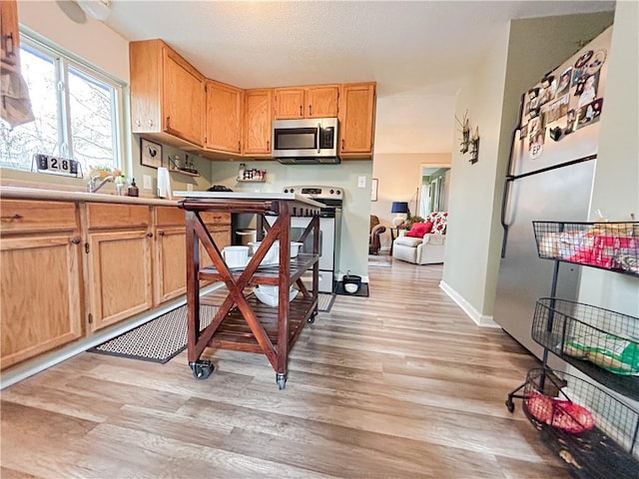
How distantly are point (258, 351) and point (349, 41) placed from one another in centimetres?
250

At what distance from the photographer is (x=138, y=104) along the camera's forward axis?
246 centimetres

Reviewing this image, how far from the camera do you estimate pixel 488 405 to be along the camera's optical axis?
4.05ft

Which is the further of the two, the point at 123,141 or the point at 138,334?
the point at 123,141

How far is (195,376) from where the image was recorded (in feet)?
4.51

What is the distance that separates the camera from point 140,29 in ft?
7.36

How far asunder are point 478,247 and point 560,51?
156 cm

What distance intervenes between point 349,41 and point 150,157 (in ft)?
7.09

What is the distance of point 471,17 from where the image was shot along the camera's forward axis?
6.54 ft

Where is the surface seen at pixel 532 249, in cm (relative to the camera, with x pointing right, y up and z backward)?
(132, -6, -169)

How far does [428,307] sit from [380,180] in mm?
4894

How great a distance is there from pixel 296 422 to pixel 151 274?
159 centimetres

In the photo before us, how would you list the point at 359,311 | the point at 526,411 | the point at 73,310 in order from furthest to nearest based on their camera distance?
the point at 359,311 > the point at 73,310 > the point at 526,411

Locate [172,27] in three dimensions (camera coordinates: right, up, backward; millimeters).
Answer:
(-1190, 1714, -2201)

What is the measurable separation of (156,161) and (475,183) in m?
3.16

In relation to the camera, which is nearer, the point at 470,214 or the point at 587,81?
the point at 587,81

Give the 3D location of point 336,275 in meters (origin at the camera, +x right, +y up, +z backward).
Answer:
(0.22, -0.46, -3.41)

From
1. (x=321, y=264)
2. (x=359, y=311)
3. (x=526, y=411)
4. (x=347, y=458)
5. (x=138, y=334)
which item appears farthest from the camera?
(x=321, y=264)

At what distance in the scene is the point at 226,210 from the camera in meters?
1.28

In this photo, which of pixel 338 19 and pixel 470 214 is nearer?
pixel 338 19

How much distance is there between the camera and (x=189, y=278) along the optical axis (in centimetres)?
135

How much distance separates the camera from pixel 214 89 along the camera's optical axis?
309cm

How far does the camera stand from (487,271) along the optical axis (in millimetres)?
2191
